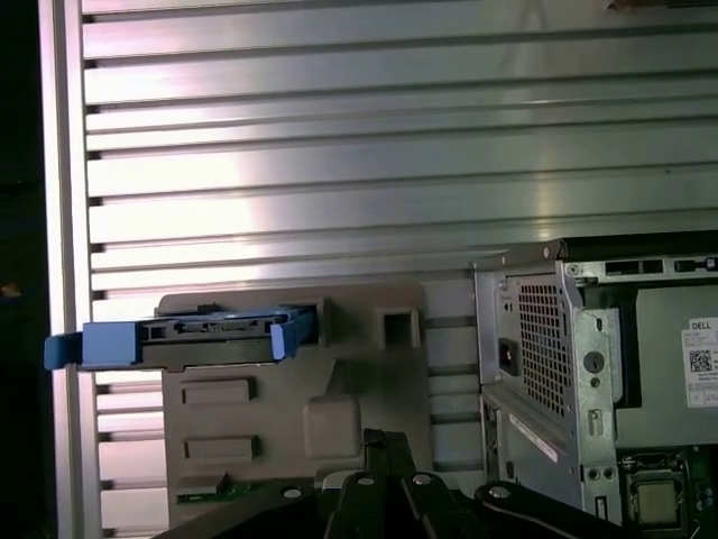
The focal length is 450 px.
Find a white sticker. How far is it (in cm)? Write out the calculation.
Position in the image: (699, 341)
Opposite edges: (700, 329), (700, 407)
Span in pixels = 407 - 329 = 78 px
Actual span: about 3.7 cm
Depth = focal length * actual span / span in pixels = 450 * 3.7 / 78 = 21.3 cm
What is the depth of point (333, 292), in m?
0.37
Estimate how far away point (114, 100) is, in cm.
37.9
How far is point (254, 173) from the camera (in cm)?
37.6
